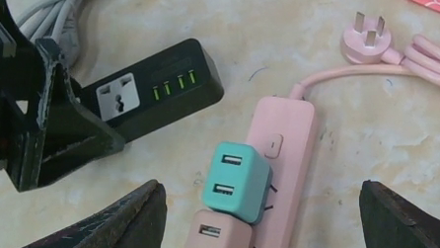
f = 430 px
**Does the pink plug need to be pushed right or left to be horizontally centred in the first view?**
Left.

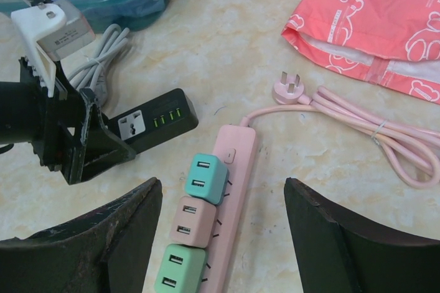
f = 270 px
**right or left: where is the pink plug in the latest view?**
Right.

